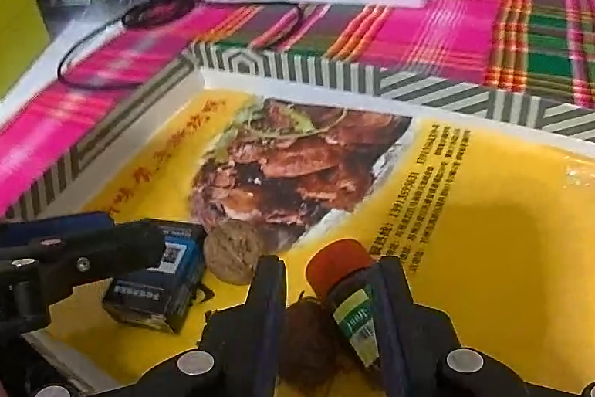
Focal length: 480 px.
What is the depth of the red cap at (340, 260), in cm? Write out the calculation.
Actual size ≈ 2.6 cm
Edge pixels: (309, 283), (363, 244)
Apparent size = √((363 − 309)² + (283 − 244)²) = 67 px
Distance = focal length × actual size ÷ apparent size = 480 × 2.6 ÷ 67 = 18.6 cm
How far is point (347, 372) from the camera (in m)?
0.172
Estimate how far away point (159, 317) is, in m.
0.184
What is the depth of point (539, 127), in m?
0.250
